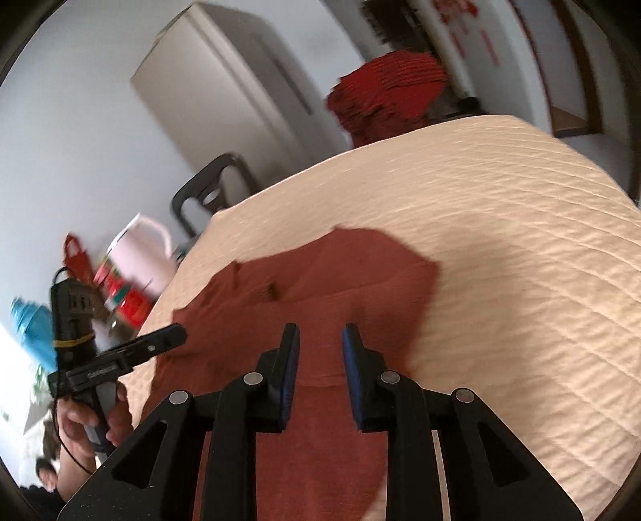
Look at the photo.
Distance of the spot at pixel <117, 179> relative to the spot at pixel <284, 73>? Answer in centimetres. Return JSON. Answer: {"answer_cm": 108.5}
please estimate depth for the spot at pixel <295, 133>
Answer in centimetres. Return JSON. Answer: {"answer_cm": 101.8}
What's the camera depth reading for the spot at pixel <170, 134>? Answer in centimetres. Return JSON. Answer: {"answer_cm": 105.5}
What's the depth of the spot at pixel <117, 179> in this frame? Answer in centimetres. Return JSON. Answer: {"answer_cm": 80.5}
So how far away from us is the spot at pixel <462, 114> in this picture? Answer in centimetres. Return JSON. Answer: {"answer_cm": 238.3}
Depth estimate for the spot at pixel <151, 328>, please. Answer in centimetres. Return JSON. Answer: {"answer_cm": 43.6}
